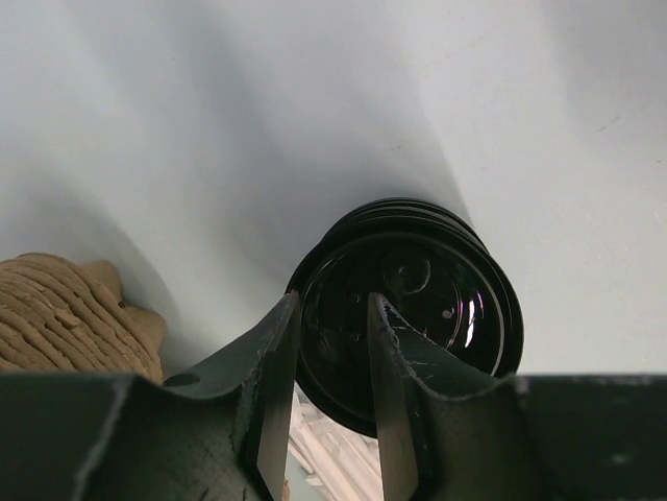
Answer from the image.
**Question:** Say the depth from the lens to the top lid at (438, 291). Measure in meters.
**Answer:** 0.158 m, roughly.

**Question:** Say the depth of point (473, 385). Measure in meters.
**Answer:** 0.070 m, roughly.

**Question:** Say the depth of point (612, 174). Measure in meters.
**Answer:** 0.185 m, roughly.

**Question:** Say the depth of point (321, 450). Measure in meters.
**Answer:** 0.261 m, roughly.

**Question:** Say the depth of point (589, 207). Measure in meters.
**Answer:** 0.192 m, roughly.

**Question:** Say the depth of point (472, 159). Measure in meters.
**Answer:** 0.193 m, roughly.

